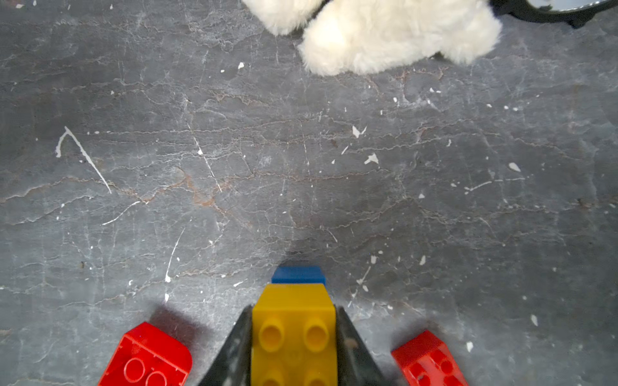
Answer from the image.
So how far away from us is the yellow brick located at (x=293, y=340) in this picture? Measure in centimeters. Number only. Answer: 7.3
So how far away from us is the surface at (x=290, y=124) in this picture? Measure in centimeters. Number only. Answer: 17.6
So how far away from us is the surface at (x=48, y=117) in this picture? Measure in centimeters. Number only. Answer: 17.9
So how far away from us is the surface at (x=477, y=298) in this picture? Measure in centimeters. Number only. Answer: 15.7
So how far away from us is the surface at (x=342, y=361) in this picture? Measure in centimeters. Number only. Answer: 6.8
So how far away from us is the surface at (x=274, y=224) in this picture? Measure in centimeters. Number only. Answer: 16.5
